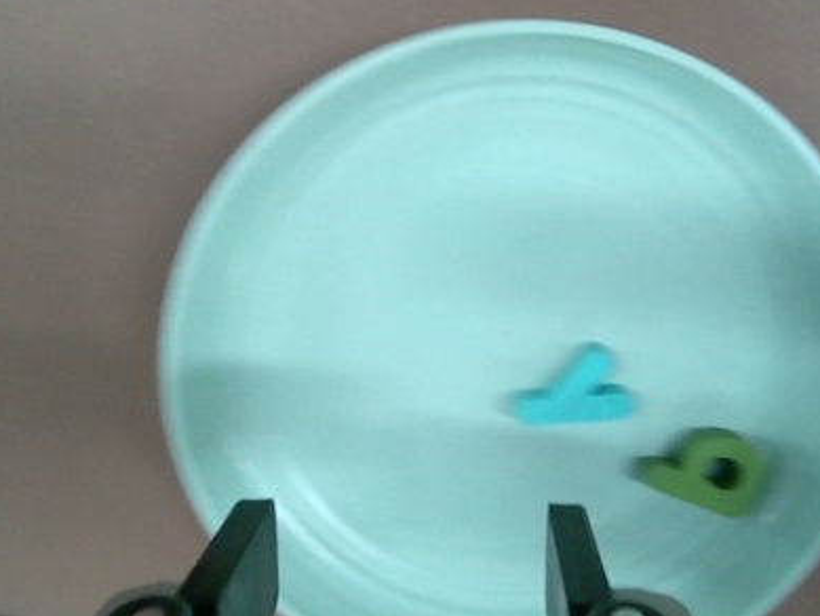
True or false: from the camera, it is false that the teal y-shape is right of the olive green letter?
true

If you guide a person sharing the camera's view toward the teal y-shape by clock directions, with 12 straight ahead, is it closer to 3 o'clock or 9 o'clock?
3 o'clock

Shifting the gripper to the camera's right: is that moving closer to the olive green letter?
yes

